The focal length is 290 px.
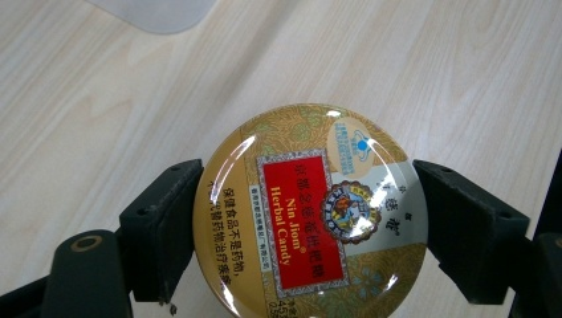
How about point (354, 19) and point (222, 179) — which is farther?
point (354, 19)

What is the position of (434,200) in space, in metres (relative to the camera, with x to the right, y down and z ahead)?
(0.045, 0.012, 0.084)

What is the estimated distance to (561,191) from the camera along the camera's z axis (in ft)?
0.551

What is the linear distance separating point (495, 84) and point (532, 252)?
15.6cm

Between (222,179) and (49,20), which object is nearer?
(222,179)

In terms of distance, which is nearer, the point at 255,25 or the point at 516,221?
the point at 516,221

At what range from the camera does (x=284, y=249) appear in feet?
0.243

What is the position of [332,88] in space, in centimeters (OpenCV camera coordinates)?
(3.0, -4.3, 17.3)

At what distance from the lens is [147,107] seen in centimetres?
16.5

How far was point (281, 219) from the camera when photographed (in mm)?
75

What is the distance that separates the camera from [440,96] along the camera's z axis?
0.175 meters

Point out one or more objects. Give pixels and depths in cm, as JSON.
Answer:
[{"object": "tin", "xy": [312, 213], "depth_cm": 7.5}]

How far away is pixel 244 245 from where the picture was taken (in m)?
0.074

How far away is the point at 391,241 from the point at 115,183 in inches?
5.62

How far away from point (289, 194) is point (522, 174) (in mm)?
167

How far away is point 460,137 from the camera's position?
17.0 centimetres

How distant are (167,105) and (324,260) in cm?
13.2

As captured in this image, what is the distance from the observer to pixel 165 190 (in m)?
0.075
